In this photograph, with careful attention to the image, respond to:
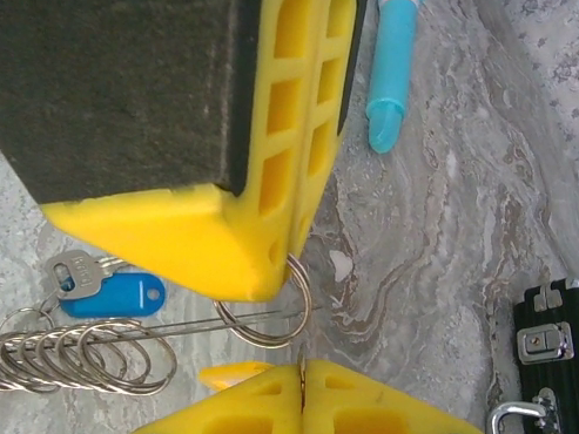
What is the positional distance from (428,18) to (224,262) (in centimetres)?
52.1

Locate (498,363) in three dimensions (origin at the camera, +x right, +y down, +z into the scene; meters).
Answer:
(0.158, 0.111, 0.343)

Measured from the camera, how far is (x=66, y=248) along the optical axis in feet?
0.722

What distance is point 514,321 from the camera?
370 mm

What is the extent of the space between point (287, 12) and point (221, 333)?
0.204m

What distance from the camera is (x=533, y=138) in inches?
20.63

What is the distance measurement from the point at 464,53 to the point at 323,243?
0.347 metres

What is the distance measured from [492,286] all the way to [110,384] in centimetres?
30.2

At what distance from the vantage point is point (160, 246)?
6.9 centimetres

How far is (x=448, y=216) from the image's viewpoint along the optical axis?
1.254 feet

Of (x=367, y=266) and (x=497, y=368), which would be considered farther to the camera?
(x=497, y=368)

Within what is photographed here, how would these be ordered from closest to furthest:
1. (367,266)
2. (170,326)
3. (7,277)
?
(7,277), (170,326), (367,266)

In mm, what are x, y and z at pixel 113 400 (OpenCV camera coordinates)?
(-79, 82, 205)

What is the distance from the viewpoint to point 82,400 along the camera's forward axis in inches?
7.84

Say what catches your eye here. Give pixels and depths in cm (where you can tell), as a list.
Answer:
- keyring (49, 359)
- blue key (108, 292): 21.8 cm

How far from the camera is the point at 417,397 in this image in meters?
0.292

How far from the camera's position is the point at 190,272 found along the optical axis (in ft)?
0.250

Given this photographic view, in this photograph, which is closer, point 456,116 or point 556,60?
point 456,116
